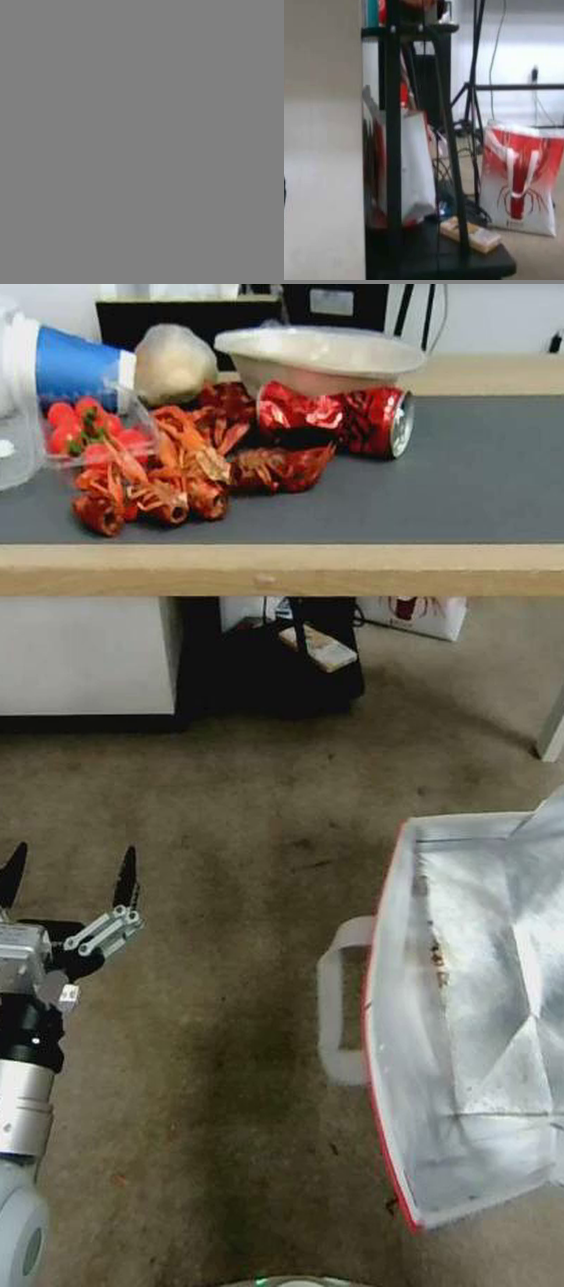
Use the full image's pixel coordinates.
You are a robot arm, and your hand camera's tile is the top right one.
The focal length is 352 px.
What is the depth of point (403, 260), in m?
1.001
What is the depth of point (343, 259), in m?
0.862
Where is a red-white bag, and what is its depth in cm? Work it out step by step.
Location: (522, 180)
Endpoints: (482, 174), (555, 182)
Size in the image = √((555 - 482)² + (182 - 174)²) = 73 px
True size ≈ 26.3 cm
Distance = focal length · true size / size in the image = 352 · 26.3 / 73 = 126.8 cm
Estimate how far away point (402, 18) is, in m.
0.939
